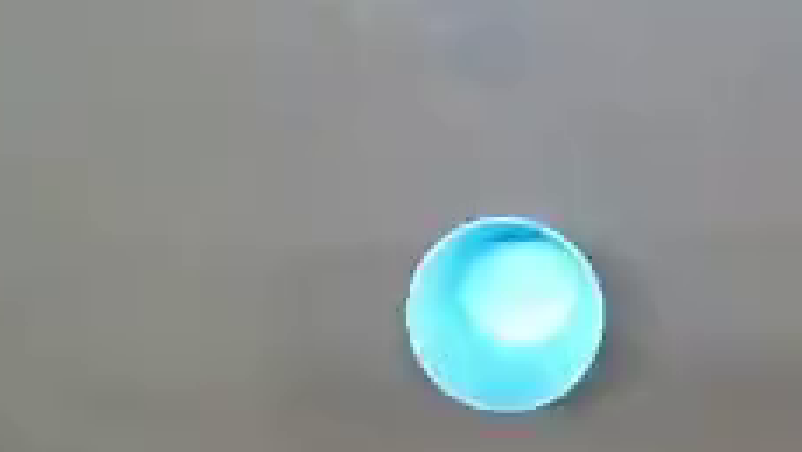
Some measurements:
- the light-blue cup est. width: 3.2 inches
